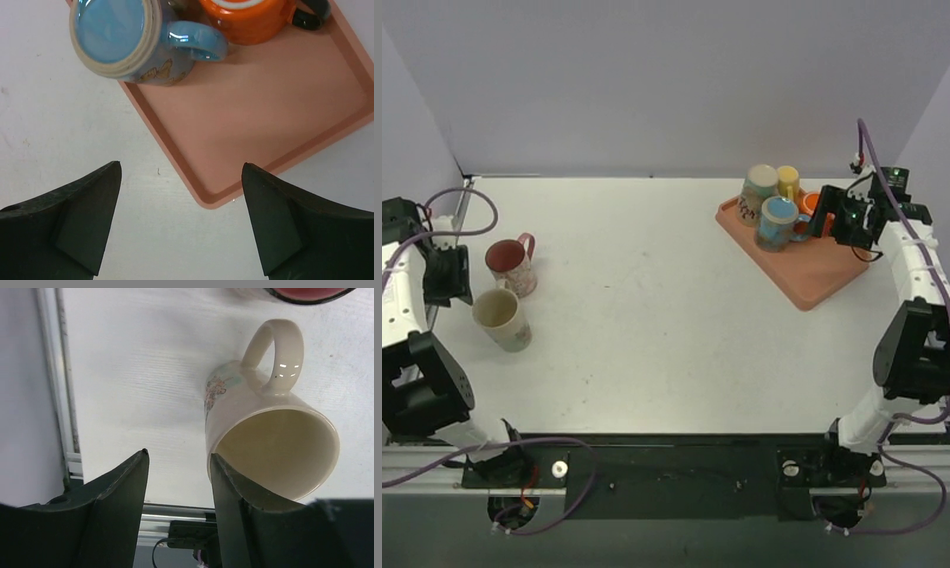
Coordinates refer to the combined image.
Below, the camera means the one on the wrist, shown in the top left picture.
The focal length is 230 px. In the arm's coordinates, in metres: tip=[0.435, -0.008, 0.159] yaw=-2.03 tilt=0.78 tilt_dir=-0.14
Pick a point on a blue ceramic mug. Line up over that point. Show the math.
Blue ceramic mug: pixel (116, 38)
Spot straight below the gripper: (217, 139)
Error right in the picture ≈ -0.061 m
Error up in the picture ≈ 0.092 m
Picture right, in the arm's axes = (cos(yaw), sin(yaw)) = (cos(-2.03), sin(-2.03)) = (-0.443, -0.896)
Picture up, in the arm's axes = (-sin(yaw), cos(yaw)) = (0.896, -0.443)
Move = error right × picture right + error up × picture up = -0.061 × (-0.443, -0.896) + 0.092 × (0.896, -0.443) = (0.109, 0.014) m
Goal = tip + move = (0.435, -0.008) + (0.109, 0.014) = (0.544, 0.006) m
Length of the move = √(0.109² + 0.014²) = 0.110 m
Lined up already (within 0.02 m)? 0.110 ≥ 0.02, so no
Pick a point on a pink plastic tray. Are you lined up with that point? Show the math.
Pink plastic tray: pixel (251, 116)
Spot straight below the gripper: (217, 139)
Error right in the picture ≈ 0.040 m
Error up in the picture ≈ 0.030 m
Picture right, in the arm's axes = (cos(yaw), sin(yaw)) = (cos(-2.03), sin(-2.03)) = (-0.443, -0.896)
Picture up, in the arm's axes = (-sin(yaw), cos(yaw)) = (0.896, -0.443)
Move = error right × picture right + error up × picture up = 0.040 × (-0.443, -0.896) + 0.030 × (0.896, -0.443) = (0.009, -0.049) m
Goal = tip + move = (0.435, -0.008) + (0.009, -0.049) = (0.444, -0.057) m
Length of the move = √(0.009² + (-0.049)²) = 0.050 m
Lined up (within 0.02 m)? 0.050 ≥ 0.02, so no
